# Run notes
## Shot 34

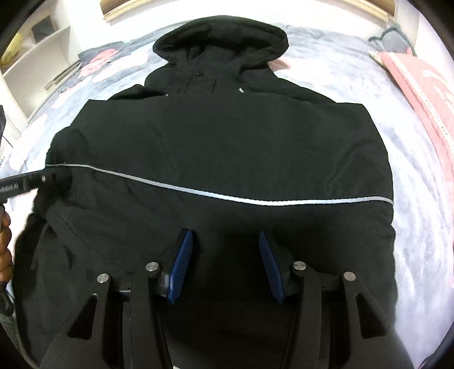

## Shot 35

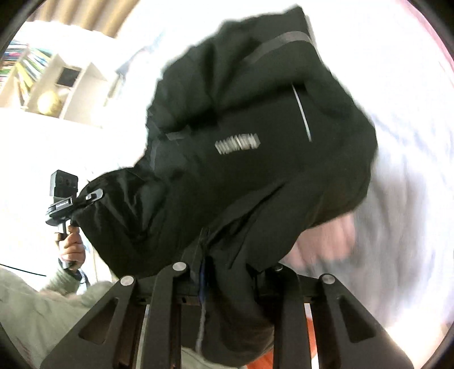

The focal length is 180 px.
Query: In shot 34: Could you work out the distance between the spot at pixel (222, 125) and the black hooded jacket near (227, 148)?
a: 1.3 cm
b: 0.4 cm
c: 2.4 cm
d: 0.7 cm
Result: c: 2.4 cm
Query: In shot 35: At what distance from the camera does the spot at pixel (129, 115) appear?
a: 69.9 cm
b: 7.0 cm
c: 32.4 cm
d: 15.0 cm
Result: a: 69.9 cm
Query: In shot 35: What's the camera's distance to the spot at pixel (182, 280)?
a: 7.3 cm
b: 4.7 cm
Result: a: 7.3 cm
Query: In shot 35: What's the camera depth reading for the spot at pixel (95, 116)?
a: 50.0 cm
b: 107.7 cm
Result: b: 107.7 cm
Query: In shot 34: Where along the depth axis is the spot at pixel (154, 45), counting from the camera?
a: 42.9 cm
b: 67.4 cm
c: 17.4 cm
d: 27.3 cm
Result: d: 27.3 cm
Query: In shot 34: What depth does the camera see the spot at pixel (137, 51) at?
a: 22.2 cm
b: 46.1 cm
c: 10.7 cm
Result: b: 46.1 cm
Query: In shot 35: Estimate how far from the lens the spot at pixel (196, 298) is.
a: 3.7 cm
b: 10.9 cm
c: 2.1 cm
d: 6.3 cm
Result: d: 6.3 cm
